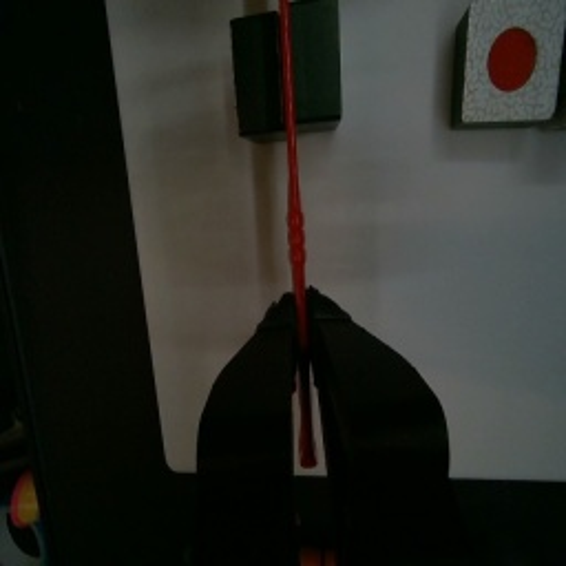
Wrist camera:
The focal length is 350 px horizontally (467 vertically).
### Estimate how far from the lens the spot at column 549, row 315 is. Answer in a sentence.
The spot at column 549, row 315 lies at roughly 7.2in from the camera.

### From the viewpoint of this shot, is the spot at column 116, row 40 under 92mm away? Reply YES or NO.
NO

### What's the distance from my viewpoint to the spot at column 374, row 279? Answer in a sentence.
The distance between the lens and the spot at column 374, row 279 is 7.6in.

